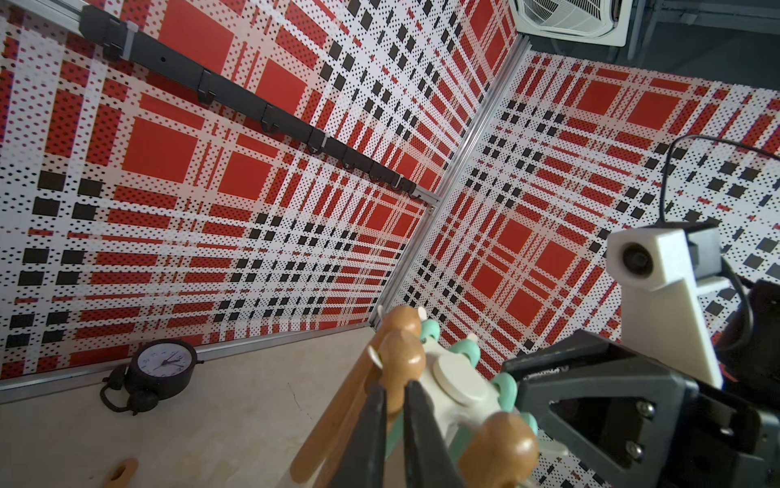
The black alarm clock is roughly 0.08 meters across.
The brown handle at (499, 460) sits 0.09 meters from the camera.
